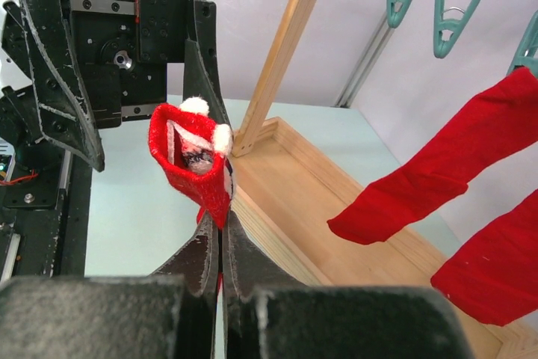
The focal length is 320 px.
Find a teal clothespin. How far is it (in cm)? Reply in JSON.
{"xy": [444, 24], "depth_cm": 25.2}
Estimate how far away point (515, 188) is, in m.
0.553
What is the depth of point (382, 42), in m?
0.827
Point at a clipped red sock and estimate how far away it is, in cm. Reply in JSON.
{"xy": [189, 141], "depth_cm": 12.5}
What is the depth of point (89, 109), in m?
0.194
